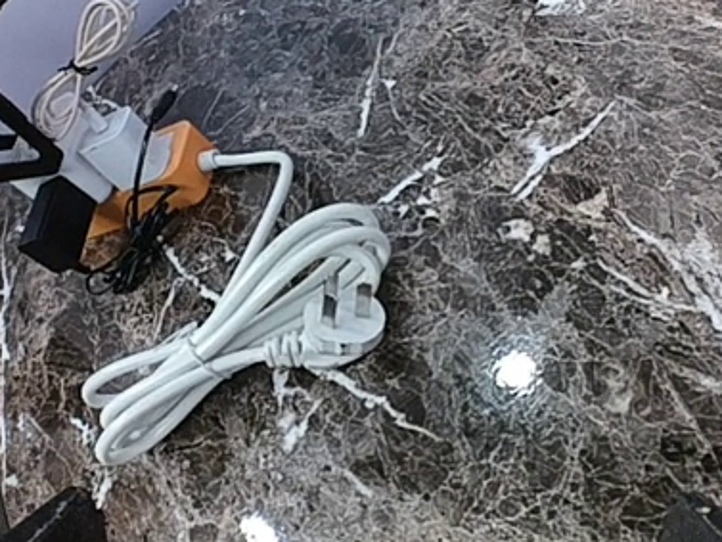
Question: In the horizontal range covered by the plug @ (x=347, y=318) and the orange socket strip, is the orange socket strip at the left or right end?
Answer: Left.

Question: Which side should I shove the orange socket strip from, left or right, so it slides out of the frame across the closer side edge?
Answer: Right.

